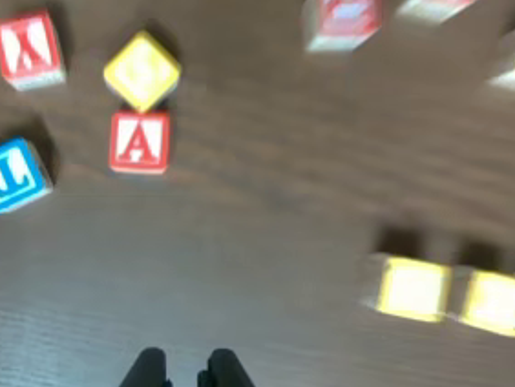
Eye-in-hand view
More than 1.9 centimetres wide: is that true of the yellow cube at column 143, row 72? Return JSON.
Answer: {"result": true}
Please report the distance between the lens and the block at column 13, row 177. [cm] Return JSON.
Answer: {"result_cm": 30.9}
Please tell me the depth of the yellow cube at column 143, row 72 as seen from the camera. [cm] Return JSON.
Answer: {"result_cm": 31.5}
